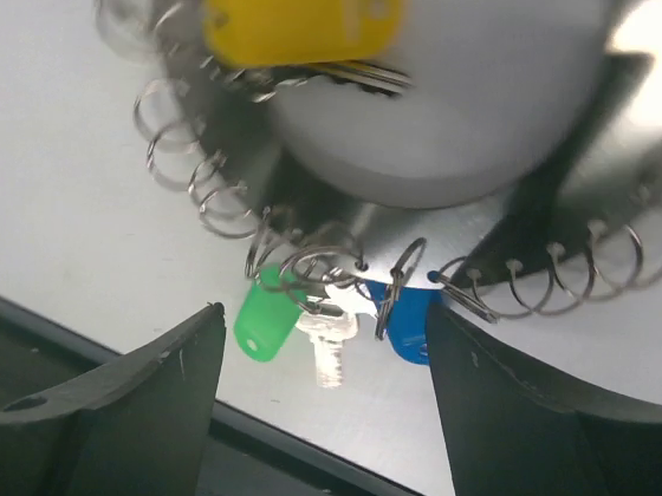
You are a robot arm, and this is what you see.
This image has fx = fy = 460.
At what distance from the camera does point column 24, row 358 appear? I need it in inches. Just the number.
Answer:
11.1
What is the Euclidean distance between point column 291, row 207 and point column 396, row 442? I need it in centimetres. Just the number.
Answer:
12.3
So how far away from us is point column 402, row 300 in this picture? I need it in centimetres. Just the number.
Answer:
15.2
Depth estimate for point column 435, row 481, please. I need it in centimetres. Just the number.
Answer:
21.2
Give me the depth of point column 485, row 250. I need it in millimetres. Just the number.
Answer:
136
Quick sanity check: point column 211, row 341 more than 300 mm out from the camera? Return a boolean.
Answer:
False
